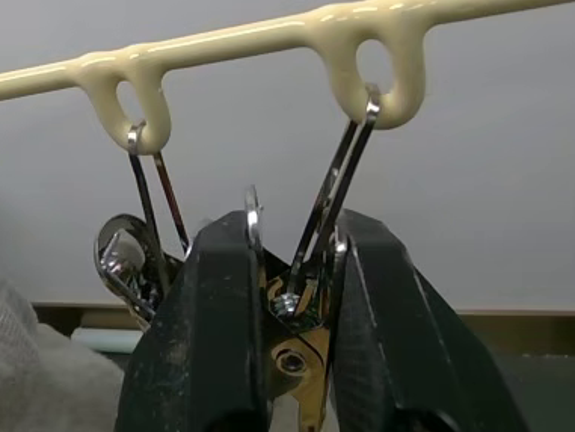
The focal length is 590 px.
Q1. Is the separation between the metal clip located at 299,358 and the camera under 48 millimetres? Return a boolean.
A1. False

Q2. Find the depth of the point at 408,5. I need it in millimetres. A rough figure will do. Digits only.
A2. 84

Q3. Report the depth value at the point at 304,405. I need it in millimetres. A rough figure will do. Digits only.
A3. 99

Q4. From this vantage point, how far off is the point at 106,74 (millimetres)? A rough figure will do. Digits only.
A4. 99

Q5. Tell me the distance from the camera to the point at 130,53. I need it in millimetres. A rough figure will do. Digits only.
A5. 95

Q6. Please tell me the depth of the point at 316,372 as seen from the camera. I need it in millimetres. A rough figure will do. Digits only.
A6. 94

